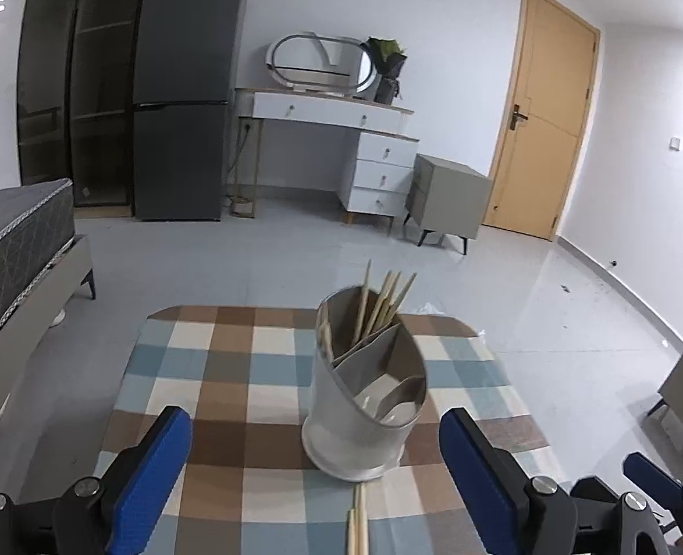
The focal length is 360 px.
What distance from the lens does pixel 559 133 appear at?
2.429m

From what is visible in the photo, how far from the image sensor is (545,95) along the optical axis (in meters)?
2.250

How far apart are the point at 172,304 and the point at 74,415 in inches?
21.14

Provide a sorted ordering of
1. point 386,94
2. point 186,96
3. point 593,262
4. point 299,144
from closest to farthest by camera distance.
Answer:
point 186,96
point 386,94
point 299,144
point 593,262

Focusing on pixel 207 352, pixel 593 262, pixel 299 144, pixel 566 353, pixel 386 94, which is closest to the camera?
pixel 207 352

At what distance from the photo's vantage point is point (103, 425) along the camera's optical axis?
643mm

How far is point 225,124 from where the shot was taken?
1.561 meters

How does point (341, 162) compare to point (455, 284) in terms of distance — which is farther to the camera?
point (341, 162)

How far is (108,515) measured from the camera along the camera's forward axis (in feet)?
0.171

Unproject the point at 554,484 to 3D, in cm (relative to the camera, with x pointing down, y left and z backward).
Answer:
(4.8, -5.4, -6.6)

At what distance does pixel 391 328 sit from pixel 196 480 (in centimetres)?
24.8

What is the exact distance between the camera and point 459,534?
0.285m

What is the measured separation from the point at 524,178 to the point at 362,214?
1468 mm

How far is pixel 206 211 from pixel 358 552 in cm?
178.1

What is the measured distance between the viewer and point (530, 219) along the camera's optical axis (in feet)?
9.152

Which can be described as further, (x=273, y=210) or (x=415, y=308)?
(x=273, y=210)

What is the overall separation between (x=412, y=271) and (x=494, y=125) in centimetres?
153.4

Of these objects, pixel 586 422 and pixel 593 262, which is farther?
pixel 593 262

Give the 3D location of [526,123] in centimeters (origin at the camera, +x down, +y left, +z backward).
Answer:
(-123.3, -144.5, -235.4)

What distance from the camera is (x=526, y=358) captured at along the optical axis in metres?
1.199

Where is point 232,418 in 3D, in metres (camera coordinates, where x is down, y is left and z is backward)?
(0.161, 0.125, -0.376)

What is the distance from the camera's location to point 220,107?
4.950 feet

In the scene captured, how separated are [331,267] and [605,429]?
1.278 m
